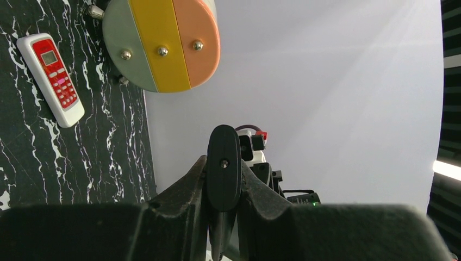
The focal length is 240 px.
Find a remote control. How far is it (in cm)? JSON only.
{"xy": [37, 47], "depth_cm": 30.9}
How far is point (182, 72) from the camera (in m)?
0.53
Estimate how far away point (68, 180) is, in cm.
37.0
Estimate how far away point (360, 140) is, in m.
0.78
